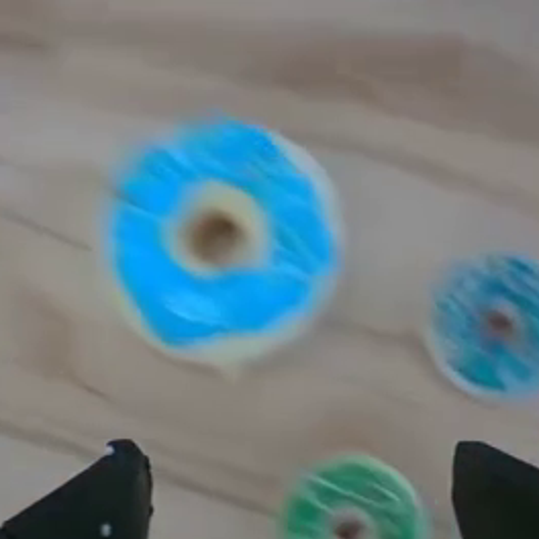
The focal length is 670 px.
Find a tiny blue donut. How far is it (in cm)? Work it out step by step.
Location: (223, 243)
Edge pixels: (116, 293), (330, 186)
Span in the image = sqrt((330 - 116)^2 + (293 - 186)^2) = 239 px
Physical span: about 7.8 cm
Distance from the camera = focal length * physical span / span in the image = 670 * 7.8 / 239 = 21.9 cm
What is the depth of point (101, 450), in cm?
24.3
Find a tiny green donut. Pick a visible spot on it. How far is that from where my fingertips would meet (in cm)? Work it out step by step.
Where the fingertips would meet: pixel (303, 468), depth: about 10.9 cm
Tiny green donut: pixel (354, 531), depth: about 21.6 cm
Forward = object depth - fingertip depth = 21.6 - 10.9 = 10.7 cm
Right of the fingertips: about 2.7 cm
Down from the fingertips: about 3.9 cm
Distance = sqrt(forward^2 + right^2 + down^2) = sqrt(10.7^2 + 2.7^2 + 3.9^2) = 11.7 cm
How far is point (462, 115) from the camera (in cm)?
23.7
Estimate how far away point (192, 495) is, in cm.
23.8
